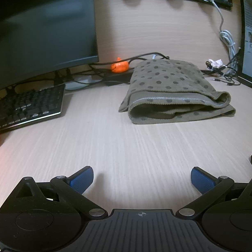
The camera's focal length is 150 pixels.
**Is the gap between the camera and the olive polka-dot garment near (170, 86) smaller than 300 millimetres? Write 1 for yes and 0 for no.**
1

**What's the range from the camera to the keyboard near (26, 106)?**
Close to 309 millimetres.

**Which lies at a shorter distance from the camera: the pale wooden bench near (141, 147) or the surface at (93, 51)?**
The nearer one is the pale wooden bench near (141, 147).

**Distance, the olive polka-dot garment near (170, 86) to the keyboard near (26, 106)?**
Roughly 322 millimetres in a straight line.

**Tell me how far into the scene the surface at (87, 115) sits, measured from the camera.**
It's about 298 millimetres away.

